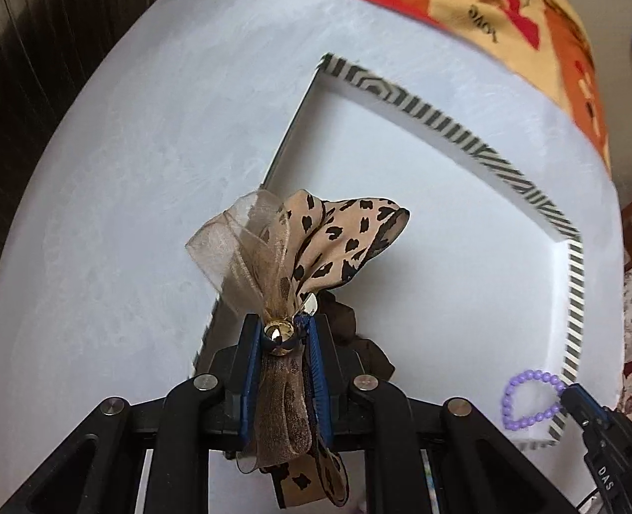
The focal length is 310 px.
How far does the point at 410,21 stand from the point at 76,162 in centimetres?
30.4

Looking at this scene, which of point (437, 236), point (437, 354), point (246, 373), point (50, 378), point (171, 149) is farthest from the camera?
point (437, 236)

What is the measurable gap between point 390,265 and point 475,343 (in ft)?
0.324

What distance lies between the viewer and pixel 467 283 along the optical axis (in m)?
0.221

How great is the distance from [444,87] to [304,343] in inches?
10.10

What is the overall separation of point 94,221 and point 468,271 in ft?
0.866

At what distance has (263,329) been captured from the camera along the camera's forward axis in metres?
0.111

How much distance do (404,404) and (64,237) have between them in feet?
0.618

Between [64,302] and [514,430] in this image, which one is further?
[514,430]

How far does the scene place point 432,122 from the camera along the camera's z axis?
215 millimetres

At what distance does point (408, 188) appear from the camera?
220 millimetres

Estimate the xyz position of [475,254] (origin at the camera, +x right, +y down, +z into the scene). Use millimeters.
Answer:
(132, -1, 230)

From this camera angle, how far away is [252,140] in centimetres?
19.0

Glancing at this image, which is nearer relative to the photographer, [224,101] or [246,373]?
[246,373]

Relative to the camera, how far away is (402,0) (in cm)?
21.8

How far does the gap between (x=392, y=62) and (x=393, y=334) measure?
0.217 metres

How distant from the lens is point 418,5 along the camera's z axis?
22.2cm

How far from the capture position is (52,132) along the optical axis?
0.761ft

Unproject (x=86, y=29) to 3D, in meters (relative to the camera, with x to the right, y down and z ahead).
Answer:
(-0.254, -0.260, 0.202)

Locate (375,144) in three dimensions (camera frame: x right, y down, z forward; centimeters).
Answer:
(4.6, -8.4, 21.8)

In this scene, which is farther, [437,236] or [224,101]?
[437,236]

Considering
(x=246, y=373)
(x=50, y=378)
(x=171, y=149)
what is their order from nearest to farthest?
(x=246, y=373)
(x=50, y=378)
(x=171, y=149)

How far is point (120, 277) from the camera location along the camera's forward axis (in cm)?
14.5
